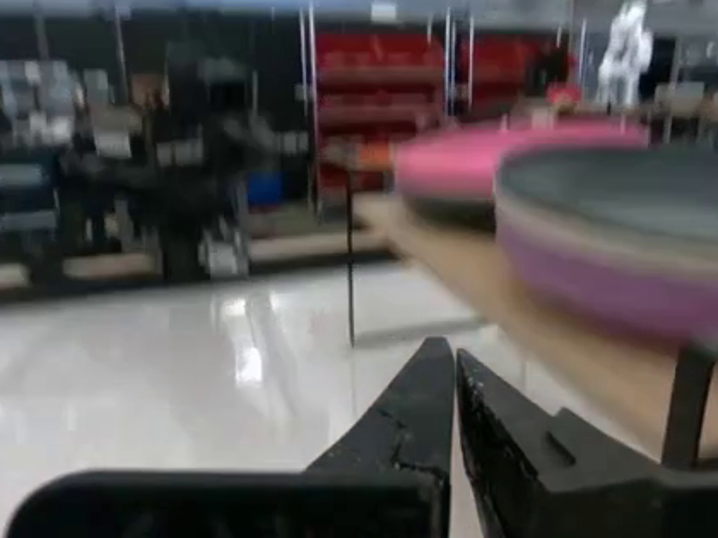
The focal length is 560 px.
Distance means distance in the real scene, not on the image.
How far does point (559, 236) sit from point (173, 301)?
0.57 metres

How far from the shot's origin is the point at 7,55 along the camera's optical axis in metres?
3.47

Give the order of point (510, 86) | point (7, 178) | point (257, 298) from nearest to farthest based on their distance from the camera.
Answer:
point (257, 298)
point (7, 178)
point (510, 86)

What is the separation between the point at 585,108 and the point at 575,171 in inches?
141.12

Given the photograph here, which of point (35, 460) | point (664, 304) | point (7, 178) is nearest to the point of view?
point (664, 304)

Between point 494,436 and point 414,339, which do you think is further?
point 414,339

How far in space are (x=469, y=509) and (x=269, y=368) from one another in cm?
24.3

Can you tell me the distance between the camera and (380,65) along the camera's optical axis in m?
3.83

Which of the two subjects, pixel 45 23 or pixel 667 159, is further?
pixel 45 23

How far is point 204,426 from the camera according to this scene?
1.400 feet

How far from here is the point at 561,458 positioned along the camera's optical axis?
6.0 cm

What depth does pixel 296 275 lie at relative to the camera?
76.3 cm

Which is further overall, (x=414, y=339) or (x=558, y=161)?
(x=414, y=339)

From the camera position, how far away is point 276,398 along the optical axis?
0.46m

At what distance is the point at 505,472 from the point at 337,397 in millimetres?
400

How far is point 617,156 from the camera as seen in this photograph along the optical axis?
31.2cm

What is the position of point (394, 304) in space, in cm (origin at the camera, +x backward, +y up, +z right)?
(-65.1, -4.2, 4.2)

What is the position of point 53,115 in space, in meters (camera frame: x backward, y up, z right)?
(-2.377, 0.648, -1.280)

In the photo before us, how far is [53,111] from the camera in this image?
7.781 feet

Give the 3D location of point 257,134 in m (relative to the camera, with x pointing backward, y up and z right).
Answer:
(-0.575, 0.139, -0.104)

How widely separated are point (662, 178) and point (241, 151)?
16.09 inches

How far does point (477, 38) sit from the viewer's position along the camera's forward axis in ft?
13.96

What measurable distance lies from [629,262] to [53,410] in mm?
445
